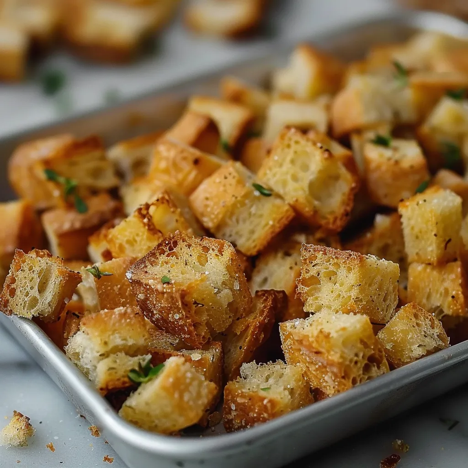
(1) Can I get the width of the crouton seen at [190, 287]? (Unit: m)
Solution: I'd estimate 0.028 meters.
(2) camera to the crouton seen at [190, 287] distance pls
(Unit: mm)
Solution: Maybe 229 millimeters.
